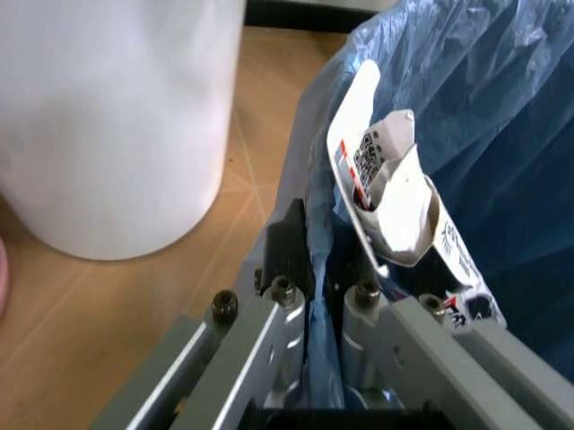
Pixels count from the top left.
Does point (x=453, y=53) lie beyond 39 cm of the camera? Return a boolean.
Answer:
False
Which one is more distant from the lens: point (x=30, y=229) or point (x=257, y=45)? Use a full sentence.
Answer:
Of point (x=30, y=229) and point (x=257, y=45), the one sitting further away is point (x=257, y=45).
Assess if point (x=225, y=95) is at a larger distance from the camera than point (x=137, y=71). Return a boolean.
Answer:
True
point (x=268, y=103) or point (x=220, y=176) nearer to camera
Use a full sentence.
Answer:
Checking point (x=268, y=103) against point (x=220, y=176), the one with less depth is point (x=220, y=176).
